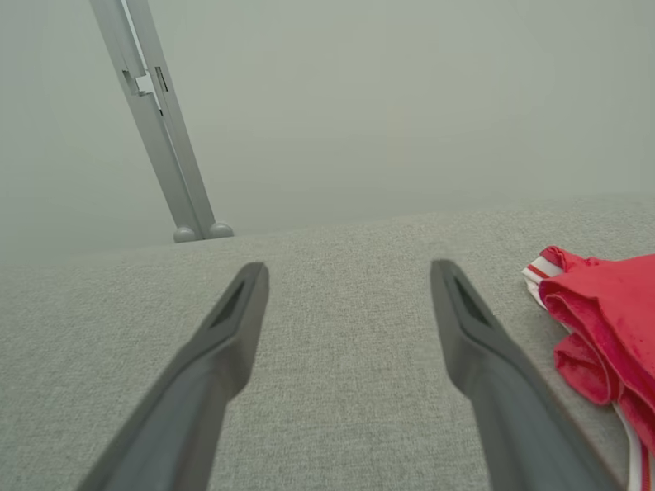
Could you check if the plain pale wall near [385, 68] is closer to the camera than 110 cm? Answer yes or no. yes
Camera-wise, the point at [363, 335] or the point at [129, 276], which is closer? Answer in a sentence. Between the point at [363, 335] and the point at [129, 276], the one that comes first in depth is the point at [363, 335].
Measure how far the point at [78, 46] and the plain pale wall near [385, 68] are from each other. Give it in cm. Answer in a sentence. The segment joining the point at [78, 46] and the plain pale wall near [385, 68] has a length of 44.9 cm.
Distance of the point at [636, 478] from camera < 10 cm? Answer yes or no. no
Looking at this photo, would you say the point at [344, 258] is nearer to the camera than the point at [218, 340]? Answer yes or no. no
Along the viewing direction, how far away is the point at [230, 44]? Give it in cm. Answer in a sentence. The distance between the lens and the point at [230, 44] is 58.2 cm.
